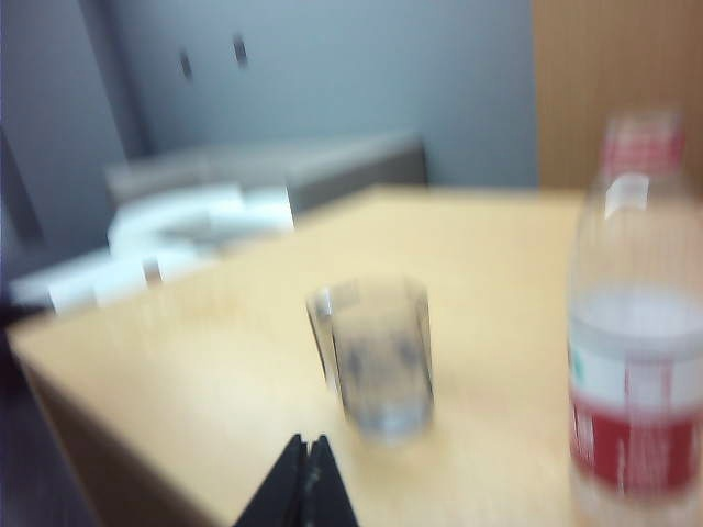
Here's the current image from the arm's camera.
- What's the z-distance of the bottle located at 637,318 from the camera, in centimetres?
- 22.6 cm.
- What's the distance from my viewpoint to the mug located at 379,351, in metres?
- 0.345 m.
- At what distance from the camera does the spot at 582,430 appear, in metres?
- 0.259 m.
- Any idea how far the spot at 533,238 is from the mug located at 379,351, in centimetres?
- 49.7 cm.
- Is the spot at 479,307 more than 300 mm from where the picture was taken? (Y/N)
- Y.
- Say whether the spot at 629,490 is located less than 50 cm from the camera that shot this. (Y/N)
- Y.
